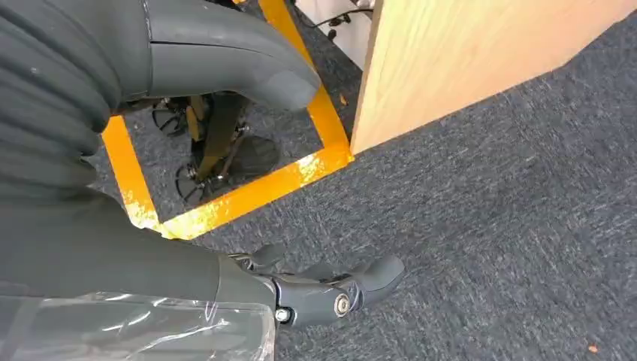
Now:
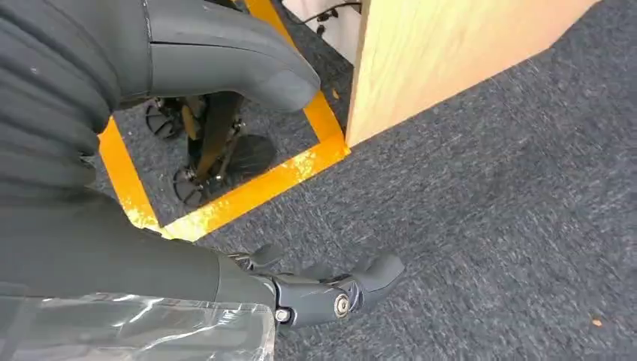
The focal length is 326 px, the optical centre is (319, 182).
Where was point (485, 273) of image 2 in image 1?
[482, 290]
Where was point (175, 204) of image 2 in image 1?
[176, 201]
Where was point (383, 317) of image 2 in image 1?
[376, 327]
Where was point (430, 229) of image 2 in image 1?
[429, 243]
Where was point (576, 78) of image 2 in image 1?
[589, 98]
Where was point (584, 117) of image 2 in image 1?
[594, 138]
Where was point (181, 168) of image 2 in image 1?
[184, 164]
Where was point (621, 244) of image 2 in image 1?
[623, 270]
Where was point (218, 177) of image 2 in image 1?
[219, 177]
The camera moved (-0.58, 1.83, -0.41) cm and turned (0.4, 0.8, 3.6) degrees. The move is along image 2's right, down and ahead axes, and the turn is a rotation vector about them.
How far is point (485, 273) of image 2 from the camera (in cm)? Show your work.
Same point in image 1: (482, 290)
Lens distortion: small
With the camera's turn undone = (482, 290) rotated by (-0.4, -0.8, -3.6) degrees = (483, 281)
Parallax in y = 281 - 273 = 8 px, too small to triangulate
Depth ≈ 68.3 cm
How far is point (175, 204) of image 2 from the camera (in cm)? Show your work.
Same point in image 1: (176, 201)
Lens distortion: small
With the camera's turn undone = (176, 201) rotated by (-0.4, -0.8, -3.6) degrees = (172, 213)
Parallax in y = 213 - 204 = 9 px, too small to triangulate
Depth ≈ 75.8 cm
